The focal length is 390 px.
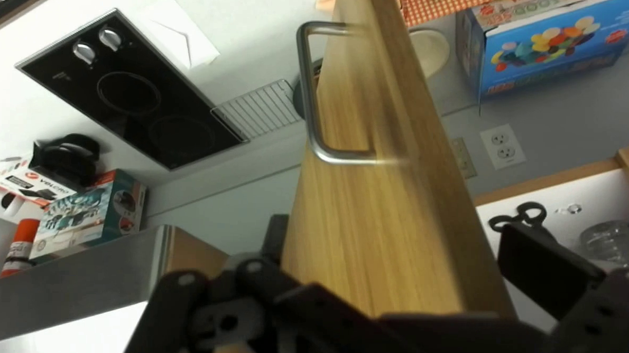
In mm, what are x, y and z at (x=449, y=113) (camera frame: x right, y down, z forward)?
(351, -164, 1008)

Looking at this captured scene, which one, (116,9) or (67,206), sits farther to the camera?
(67,206)

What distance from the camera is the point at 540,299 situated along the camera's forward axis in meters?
0.131

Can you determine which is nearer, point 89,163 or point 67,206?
point 89,163

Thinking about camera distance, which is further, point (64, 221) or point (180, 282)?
point (64, 221)

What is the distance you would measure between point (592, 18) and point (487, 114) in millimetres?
303

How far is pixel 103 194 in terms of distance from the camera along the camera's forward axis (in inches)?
46.87

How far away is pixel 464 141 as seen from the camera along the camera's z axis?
958 mm

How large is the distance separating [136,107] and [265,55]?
1.224 feet

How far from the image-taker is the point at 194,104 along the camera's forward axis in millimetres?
1015

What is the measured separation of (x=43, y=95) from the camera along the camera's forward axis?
0.955m

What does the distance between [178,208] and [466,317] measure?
1.262m

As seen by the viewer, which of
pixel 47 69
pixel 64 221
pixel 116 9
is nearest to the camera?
pixel 116 9

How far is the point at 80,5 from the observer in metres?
0.775

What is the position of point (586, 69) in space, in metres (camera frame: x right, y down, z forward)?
(0.575, -0.227, 0.819)

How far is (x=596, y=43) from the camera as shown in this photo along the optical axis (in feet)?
2.464

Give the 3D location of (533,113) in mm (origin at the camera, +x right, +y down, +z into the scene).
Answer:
(519, -151, 920)

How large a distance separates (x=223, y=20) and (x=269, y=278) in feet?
2.705

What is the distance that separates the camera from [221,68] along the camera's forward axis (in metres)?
0.934

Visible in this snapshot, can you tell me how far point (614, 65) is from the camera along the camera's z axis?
0.891 m

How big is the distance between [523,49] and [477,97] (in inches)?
5.64

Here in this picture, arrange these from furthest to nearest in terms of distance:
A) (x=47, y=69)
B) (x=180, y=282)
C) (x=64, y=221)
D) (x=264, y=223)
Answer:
1. (x=64, y=221)
2. (x=264, y=223)
3. (x=47, y=69)
4. (x=180, y=282)

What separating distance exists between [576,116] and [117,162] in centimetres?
123.8
